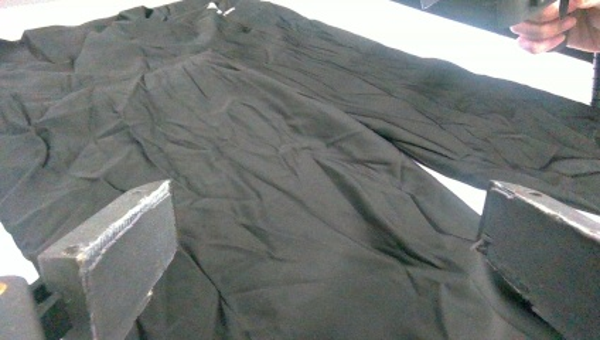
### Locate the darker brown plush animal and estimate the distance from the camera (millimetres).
I don't see the darker brown plush animal anywhere in the frame.

### Distance of pixel (436, 115) relative to pixel (534, 237)? Tell me briefly.
227 mm

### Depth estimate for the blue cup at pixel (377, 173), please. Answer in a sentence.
I don't see the blue cup anywhere in the frame.

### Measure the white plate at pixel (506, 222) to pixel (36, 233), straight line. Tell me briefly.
I don't see a white plate.

### Do you have the wrinkled cloth in sight? (Y/N)
Y.

### Give me the direct distance from pixel (435, 26) to pixel (488, 145). Tell me briefly.
About 279 mm apart.

